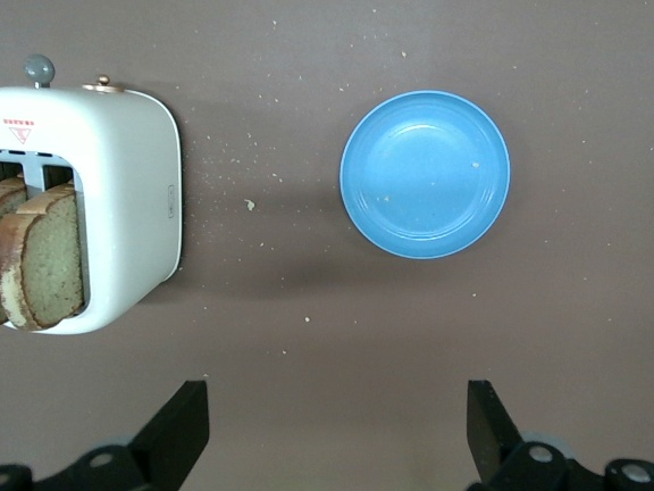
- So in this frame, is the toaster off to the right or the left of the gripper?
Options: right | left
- left
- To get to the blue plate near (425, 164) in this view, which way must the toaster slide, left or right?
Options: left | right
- right
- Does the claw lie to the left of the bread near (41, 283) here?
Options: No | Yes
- No
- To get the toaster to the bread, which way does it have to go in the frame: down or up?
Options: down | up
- down
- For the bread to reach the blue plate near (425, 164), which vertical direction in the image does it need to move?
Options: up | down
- up
